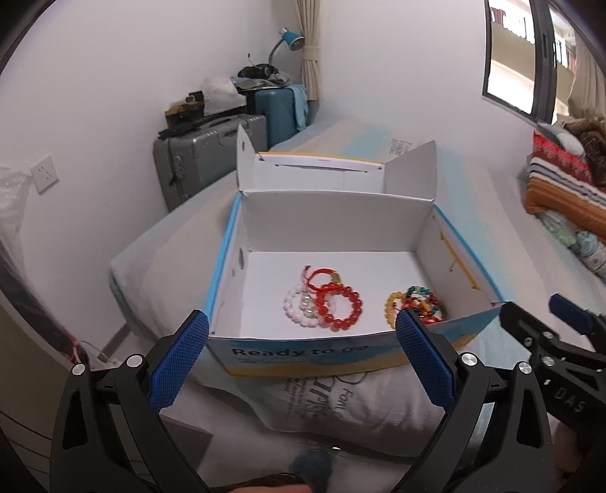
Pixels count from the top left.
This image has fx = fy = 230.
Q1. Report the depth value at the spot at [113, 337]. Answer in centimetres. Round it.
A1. It's roughly 69 centimetres from the lens.

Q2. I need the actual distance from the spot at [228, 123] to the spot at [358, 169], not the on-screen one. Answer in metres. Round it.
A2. Just about 0.54 metres.

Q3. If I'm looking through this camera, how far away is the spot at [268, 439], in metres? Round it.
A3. I'd say 0.55 metres.

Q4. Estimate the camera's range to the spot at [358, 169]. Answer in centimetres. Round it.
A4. The depth is 56 centimetres.

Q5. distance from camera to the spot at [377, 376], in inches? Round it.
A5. Around 10 inches.

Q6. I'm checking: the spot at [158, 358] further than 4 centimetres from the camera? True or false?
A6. true

